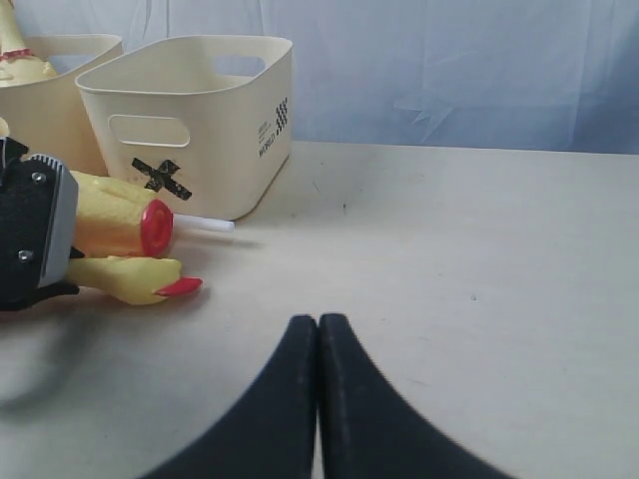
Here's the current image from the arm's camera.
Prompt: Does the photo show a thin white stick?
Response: Yes

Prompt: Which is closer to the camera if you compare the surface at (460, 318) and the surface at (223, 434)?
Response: surface at (223, 434)

